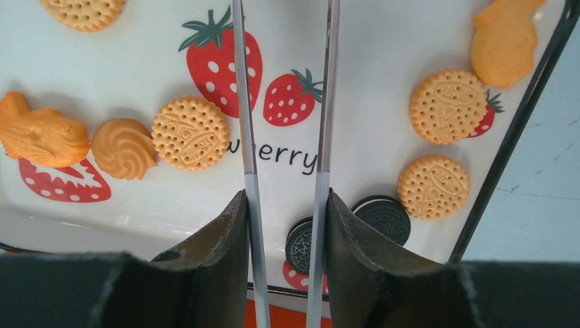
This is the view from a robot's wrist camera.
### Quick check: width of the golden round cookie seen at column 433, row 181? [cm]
4.9

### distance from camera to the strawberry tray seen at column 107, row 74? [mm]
180

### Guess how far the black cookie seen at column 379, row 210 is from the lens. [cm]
20.7

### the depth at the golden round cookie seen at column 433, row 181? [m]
0.202

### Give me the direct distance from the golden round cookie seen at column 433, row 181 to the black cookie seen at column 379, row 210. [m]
0.042

